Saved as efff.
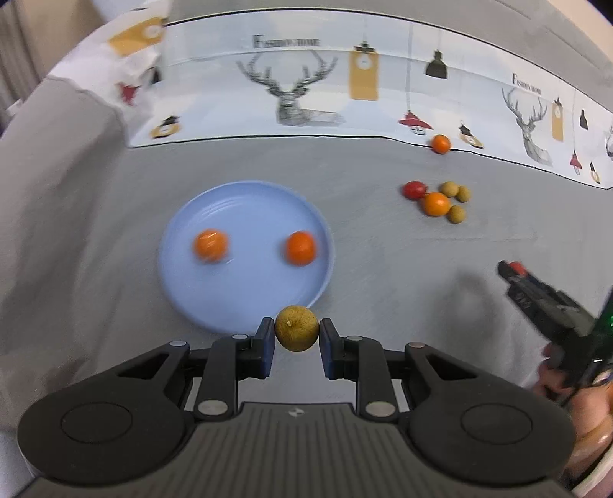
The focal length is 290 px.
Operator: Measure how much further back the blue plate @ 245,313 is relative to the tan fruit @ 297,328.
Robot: 6.4 inches
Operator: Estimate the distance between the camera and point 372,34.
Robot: 16.6 inches
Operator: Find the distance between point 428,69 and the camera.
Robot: 18.2 inches
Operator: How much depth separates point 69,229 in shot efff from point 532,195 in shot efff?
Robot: 6.5 inches
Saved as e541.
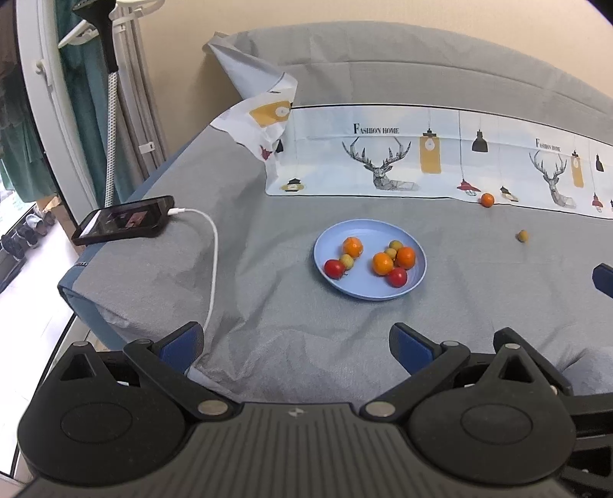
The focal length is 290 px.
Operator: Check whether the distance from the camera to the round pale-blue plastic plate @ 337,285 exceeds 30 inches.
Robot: no
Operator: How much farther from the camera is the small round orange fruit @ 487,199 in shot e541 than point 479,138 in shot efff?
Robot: 3.7 inches
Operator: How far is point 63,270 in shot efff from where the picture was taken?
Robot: 10.1 inches
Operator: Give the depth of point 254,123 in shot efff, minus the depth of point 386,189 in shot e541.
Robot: -8.5 inches
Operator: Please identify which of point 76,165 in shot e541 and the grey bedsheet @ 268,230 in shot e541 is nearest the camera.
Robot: the grey bedsheet @ 268,230 in shot e541
